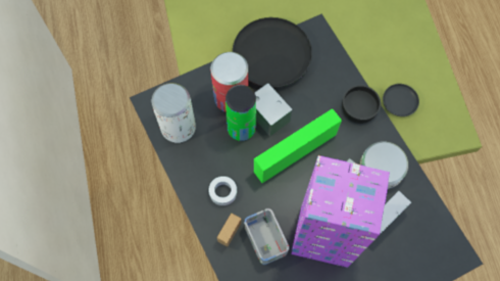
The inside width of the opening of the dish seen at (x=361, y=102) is 2.7 inches.
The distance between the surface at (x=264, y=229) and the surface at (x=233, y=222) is 2.5 inches.
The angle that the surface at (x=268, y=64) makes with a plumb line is 90 degrees.
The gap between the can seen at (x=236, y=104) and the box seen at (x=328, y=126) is 2.3 inches.
